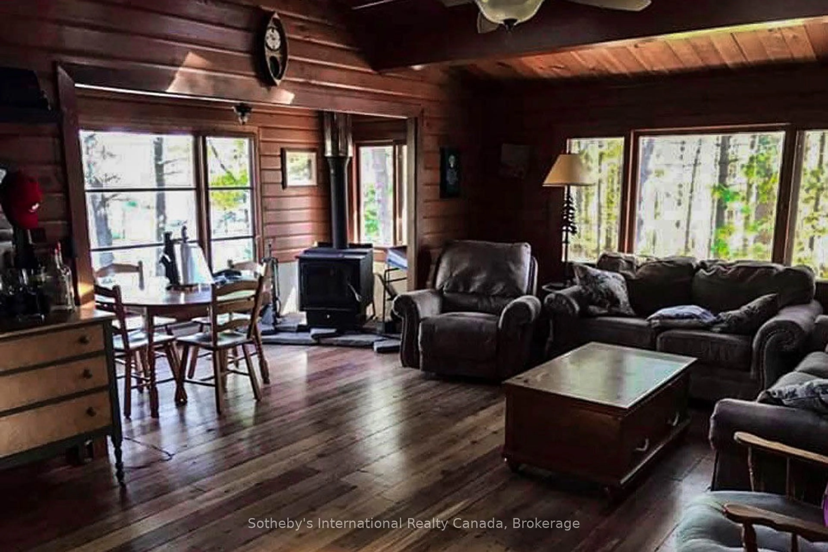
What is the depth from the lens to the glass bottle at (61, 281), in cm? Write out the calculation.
Opposite edges: (56, 243), (63, 310)
Real span parallel to the image plane ≈ 34.9 cm
Apparent span = sqrt((63 - 56)^2 + (310 - 243)^2) = 67 px
Focal length ≈ 630 px
Distance = focal length * real span / apparent span = 630 * 34.9 / 67 = 328.2 cm
